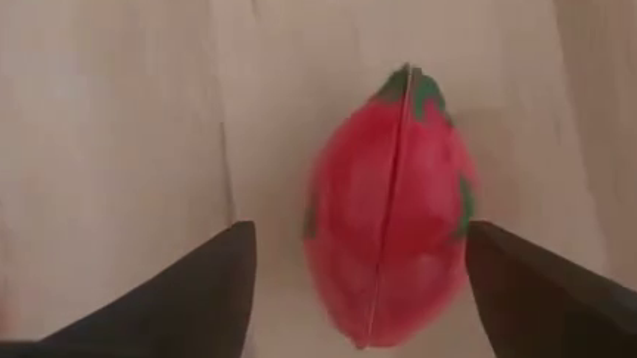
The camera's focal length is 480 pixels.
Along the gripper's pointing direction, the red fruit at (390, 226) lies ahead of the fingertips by 0.7 centimeters.
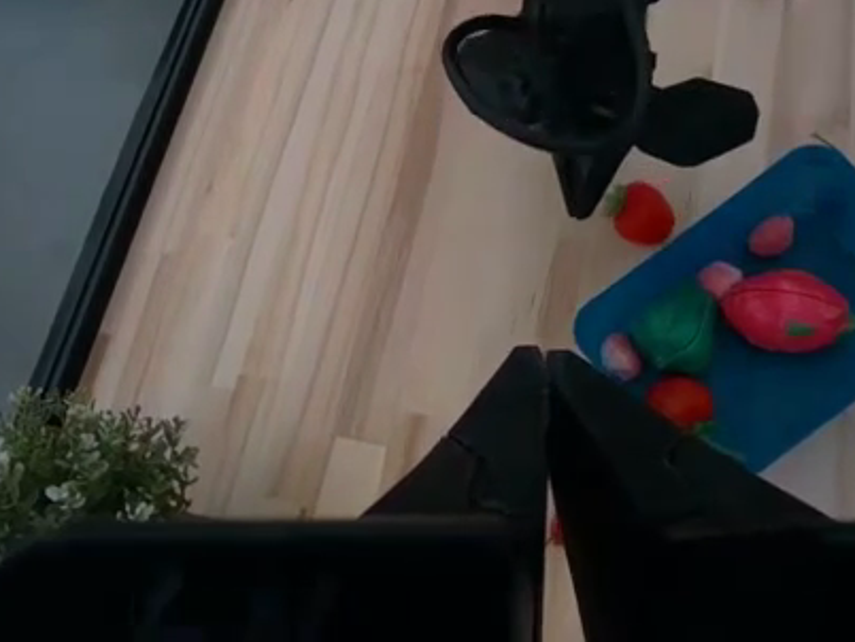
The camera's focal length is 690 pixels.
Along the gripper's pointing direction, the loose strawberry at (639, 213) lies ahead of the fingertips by 35.1 centimeters.
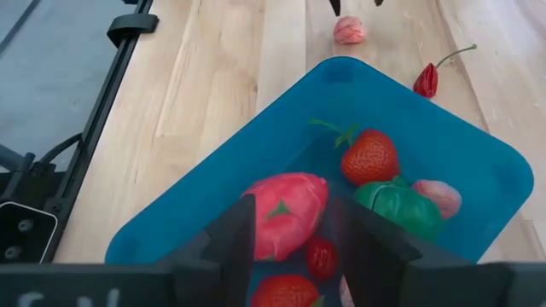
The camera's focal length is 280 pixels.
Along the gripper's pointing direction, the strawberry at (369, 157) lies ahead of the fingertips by 6.9 centimeters.
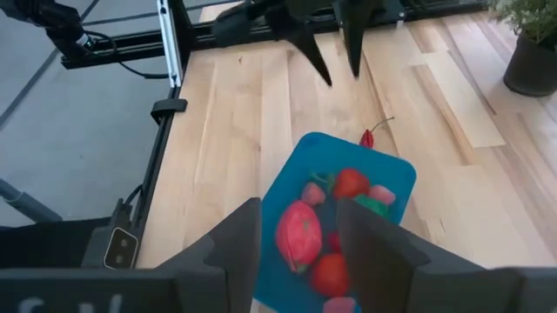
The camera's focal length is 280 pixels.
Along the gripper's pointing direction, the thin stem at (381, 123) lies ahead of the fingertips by 30.1 centimeters.
